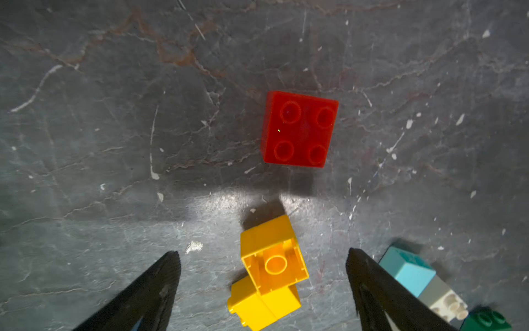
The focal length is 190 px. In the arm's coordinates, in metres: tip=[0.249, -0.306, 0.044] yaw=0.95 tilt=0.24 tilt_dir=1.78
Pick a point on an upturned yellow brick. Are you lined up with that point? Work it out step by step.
Upturned yellow brick: pixel (273, 258)
Where the gripper would land: (261, 249)
Gap right in the picture ≈ 0.008 m
Gap up in the picture ≈ -0.008 m
Picture right, in the arm's axes = (cos(yaw), sin(yaw)) = (cos(0.95), sin(0.95)) = (0.582, 0.813)
Picture up, in the arm's axes = (-sin(yaw), cos(yaw)) = (-0.813, 0.582)
Move = gap right · picture right + gap up · picture up = 0.008 · (0.582, 0.813) + (-0.008) · (-0.813, 0.582) = (0.011, 0.002) m
Goal = tip + move = (0.249, -0.306) + (0.011, 0.002) = (0.260, -0.304) m
Length of the move = √(0.011² + 0.002²) = 0.011 m
Lined up (within 0.02 m)? 0.011 < 0.02, so yes
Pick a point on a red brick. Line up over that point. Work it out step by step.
Red brick: pixel (299, 129)
Where the gripper would land: (261, 249)
Gap right in the picture ≈ 0.018 m
Gap up in the picture ≈ 0.063 m
Picture right, in the arm's axes = (cos(yaw), sin(yaw)) = (cos(0.95), sin(0.95)) = (0.582, 0.813)
Picture up, in the arm's axes = (-sin(yaw), cos(yaw)) = (-0.813, 0.582)
Move = gap right · picture right + gap up · picture up = 0.018 · (0.582, 0.813) + 0.063 · (-0.813, 0.582) = (-0.041, 0.051) m
Goal = tip + move = (0.249, -0.306) + (-0.041, 0.051) = (0.208, -0.255) m
Length of the move = √((-0.041)² + 0.051²) = 0.065 m
Already lined up (within 0.02 m)? 0.065 ≥ 0.02, so no
